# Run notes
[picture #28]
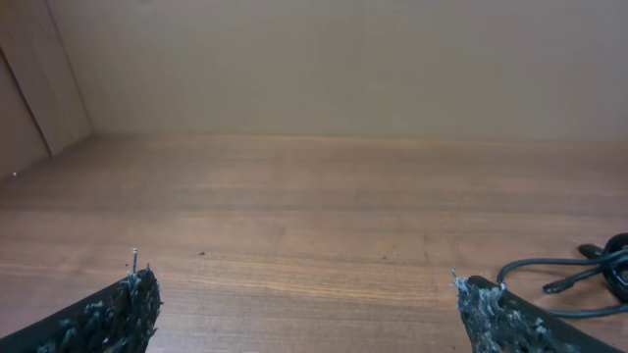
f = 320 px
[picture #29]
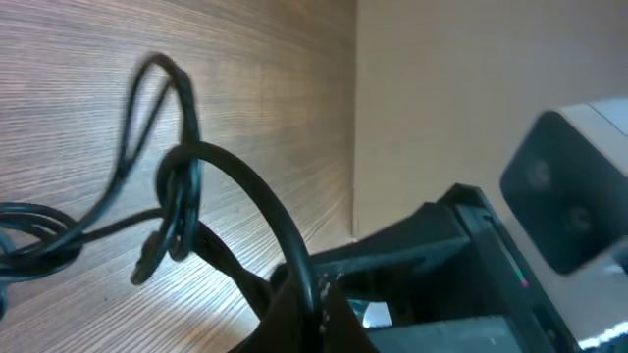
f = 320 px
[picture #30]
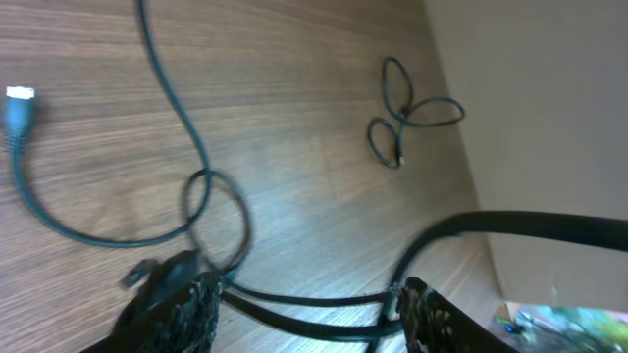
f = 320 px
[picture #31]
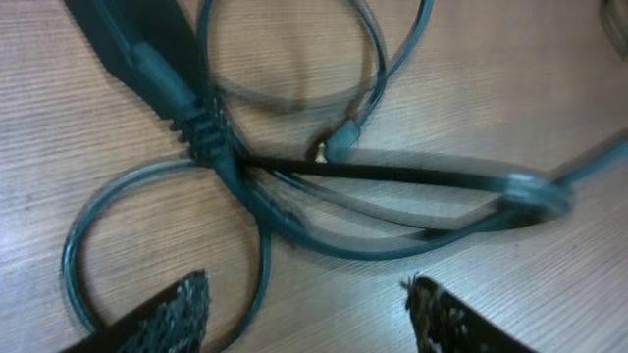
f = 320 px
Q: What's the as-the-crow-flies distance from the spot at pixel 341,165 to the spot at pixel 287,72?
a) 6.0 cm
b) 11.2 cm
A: a
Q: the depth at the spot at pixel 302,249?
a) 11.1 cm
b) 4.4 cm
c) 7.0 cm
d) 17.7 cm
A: d
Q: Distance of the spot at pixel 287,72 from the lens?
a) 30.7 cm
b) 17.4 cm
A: b
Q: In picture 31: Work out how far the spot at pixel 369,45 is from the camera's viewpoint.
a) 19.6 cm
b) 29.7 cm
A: a
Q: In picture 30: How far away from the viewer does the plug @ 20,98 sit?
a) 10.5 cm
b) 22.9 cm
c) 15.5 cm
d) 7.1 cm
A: b
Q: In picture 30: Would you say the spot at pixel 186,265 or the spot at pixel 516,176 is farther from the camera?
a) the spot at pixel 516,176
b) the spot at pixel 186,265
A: a
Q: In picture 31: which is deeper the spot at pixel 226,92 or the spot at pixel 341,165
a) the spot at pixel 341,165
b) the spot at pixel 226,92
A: a
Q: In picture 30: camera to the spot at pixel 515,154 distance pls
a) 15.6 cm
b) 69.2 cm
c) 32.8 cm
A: b
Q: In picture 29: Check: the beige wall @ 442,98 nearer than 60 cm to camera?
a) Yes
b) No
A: b
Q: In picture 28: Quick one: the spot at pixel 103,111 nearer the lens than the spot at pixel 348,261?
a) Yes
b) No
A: b
